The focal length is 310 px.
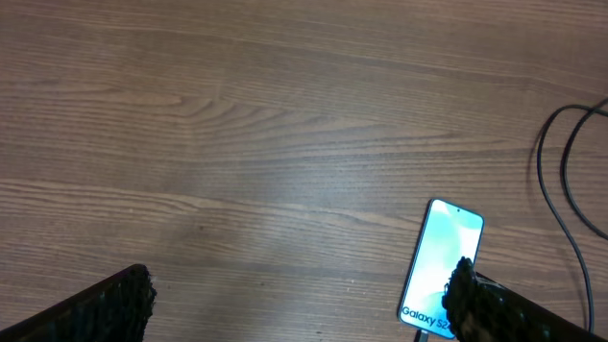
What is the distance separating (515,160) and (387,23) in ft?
0.88

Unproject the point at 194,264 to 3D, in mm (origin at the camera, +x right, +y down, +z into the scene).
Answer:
(-127, 109, 362)

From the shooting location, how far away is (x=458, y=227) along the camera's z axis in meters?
0.40

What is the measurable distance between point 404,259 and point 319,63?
0.28 meters

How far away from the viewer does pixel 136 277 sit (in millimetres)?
87

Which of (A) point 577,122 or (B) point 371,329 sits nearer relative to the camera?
(B) point 371,329

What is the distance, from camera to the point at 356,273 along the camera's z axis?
381 millimetres

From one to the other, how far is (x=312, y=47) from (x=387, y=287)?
33.1cm

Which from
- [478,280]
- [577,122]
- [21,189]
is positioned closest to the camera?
[478,280]

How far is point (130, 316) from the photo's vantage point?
8.5 cm

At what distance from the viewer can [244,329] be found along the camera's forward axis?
1.167 feet

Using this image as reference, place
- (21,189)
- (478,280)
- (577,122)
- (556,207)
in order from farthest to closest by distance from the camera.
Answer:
(577,122) > (556,207) > (21,189) > (478,280)

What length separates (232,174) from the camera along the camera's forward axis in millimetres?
386

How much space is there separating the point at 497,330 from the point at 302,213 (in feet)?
1.03

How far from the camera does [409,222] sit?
0.40 metres

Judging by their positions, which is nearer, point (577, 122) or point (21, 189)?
point (21, 189)

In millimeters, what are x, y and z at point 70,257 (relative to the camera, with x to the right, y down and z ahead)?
(-263, 98, 348)

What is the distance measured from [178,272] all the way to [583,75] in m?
0.65

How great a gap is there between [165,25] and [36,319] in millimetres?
435

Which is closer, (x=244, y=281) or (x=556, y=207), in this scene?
(x=244, y=281)

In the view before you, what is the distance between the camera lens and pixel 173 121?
0.39 meters

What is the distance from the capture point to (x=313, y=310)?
1.207ft

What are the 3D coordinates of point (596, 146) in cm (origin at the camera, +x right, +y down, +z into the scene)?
(43.3, -3.6, 45.4)
